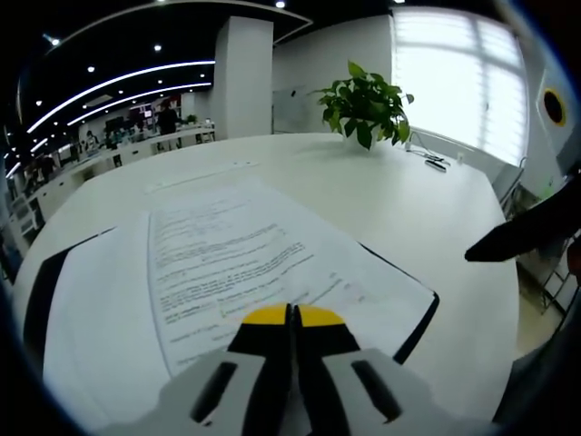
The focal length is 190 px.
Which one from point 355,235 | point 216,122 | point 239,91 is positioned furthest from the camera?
point 216,122

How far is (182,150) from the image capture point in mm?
736

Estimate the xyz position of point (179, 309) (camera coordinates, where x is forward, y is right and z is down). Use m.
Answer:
(0.108, -0.081, 0.065)

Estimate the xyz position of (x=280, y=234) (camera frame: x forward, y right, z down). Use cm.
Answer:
(19.1, -1.3, 1.7)

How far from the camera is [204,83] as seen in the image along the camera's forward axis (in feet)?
15.86

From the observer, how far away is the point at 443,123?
1.38 metres

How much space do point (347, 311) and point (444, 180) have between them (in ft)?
1.97

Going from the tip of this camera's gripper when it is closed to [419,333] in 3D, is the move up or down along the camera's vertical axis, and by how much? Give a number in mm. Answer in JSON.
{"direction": "down", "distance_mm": 27}

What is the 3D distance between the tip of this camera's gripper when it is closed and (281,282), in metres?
0.03

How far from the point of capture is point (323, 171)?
0.42 metres

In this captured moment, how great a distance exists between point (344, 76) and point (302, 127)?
111.1 centimetres

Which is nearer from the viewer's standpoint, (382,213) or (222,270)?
(222,270)

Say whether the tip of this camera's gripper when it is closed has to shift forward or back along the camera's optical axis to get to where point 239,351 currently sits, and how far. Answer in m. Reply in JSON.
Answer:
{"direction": "back", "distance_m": 0.058}

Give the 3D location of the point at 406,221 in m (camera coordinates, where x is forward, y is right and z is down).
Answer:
(0.237, 0.160, 0.004)

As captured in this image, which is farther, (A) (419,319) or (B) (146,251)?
(B) (146,251)

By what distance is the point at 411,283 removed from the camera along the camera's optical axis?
12.9cm

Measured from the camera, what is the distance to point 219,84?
84.69 inches

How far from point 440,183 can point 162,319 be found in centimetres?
63.0

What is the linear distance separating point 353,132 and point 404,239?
0.54m

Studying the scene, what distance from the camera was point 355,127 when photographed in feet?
1.95

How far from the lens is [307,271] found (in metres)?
0.15

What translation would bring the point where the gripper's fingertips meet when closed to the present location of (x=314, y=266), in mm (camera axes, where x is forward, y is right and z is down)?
(36, 14, -19)

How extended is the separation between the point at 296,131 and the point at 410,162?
107.82 inches

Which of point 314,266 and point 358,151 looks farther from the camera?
point 358,151

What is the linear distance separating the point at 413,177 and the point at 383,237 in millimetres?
349

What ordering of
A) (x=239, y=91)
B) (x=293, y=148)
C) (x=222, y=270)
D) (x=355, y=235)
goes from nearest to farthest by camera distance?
(x=222, y=270) < (x=355, y=235) < (x=293, y=148) < (x=239, y=91)

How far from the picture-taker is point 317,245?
0.18m
